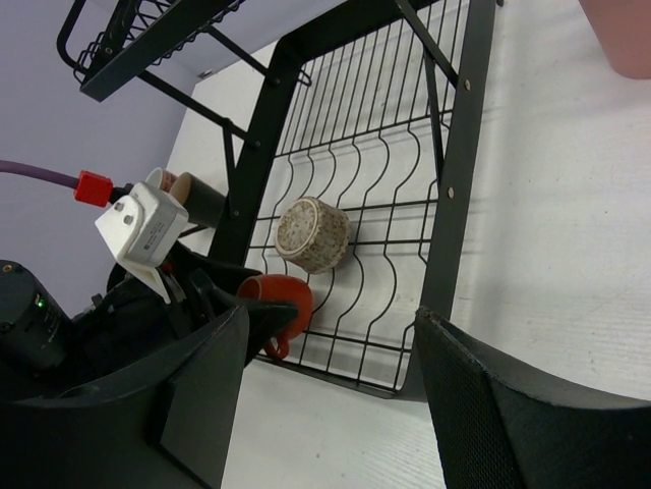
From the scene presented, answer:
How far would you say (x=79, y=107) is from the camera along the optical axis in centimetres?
76.5

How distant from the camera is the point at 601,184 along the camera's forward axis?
0.916ft

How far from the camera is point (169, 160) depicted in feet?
2.752

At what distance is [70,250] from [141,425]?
2.731 feet

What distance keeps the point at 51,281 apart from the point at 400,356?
2.287ft

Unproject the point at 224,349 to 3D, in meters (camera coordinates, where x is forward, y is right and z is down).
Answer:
(0.113, -0.031, 0.028)

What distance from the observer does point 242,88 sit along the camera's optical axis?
719 mm

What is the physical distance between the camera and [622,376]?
0.238 meters

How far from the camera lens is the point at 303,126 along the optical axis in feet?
1.773

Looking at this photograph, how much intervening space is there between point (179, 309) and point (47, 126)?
0.685m

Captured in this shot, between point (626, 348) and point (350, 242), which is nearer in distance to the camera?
point (626, 348)

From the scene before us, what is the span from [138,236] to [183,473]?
0.173 m

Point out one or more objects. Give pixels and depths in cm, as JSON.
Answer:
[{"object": "rack", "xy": [463, 153], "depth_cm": 31.0}, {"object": "orange-red cup", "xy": [286, 297], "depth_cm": 35.8}, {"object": "speckled cup", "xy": [313, 234], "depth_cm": 35.9}]

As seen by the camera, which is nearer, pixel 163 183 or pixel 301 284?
pixel 301 284

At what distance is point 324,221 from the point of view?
358 mm

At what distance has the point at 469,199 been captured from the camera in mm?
318

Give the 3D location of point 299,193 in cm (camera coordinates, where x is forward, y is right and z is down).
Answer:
(50.4, -4.3, -7.2)

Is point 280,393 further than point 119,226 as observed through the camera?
Yes
